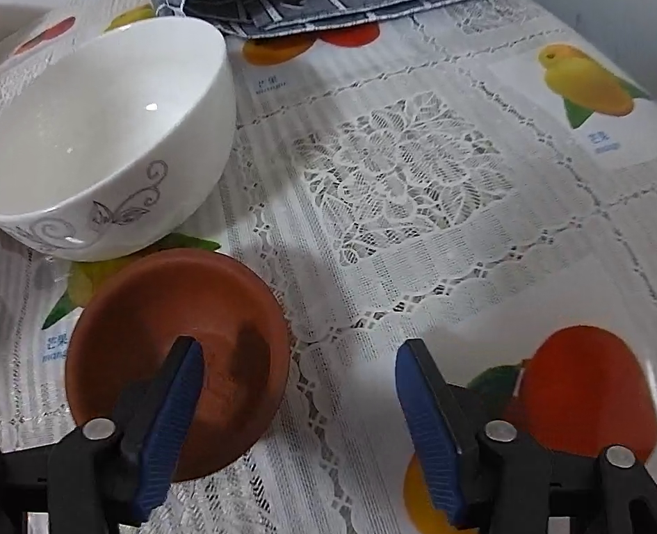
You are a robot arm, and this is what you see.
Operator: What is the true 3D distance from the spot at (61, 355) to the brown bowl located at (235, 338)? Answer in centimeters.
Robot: 8.3
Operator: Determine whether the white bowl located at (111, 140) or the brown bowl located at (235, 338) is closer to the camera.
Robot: brown bowl
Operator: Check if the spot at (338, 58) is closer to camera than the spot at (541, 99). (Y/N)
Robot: N.
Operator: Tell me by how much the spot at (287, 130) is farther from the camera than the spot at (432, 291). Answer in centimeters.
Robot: 5.5
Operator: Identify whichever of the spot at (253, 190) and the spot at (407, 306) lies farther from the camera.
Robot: spot at (253, 190)
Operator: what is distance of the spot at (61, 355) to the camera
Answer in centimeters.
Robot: 14.8
